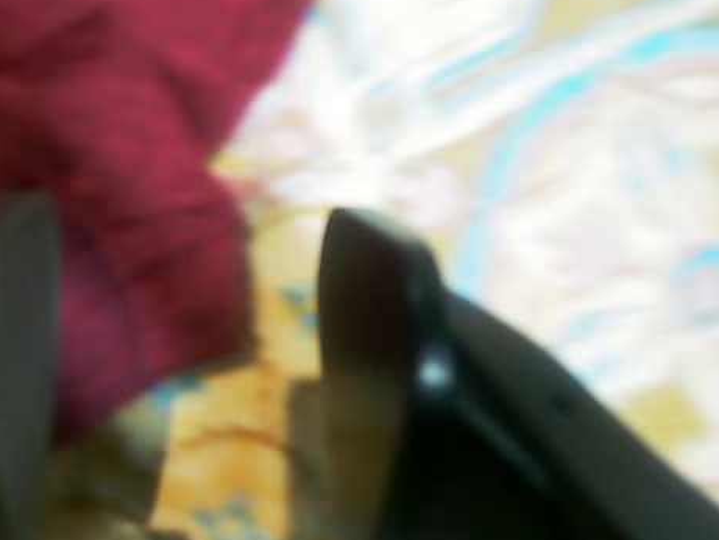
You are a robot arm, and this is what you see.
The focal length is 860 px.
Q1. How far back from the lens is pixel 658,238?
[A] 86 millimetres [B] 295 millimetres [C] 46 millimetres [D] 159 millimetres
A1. [D]

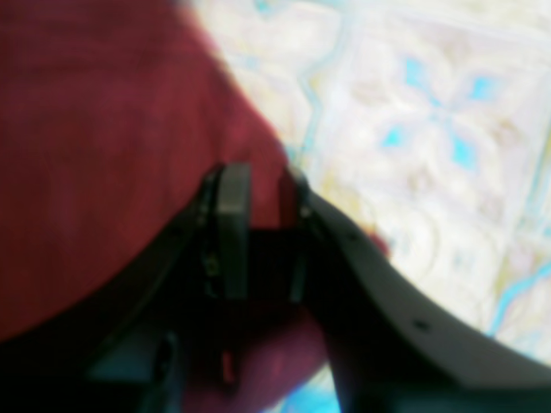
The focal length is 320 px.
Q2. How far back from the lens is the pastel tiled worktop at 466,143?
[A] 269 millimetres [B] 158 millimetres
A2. [B]

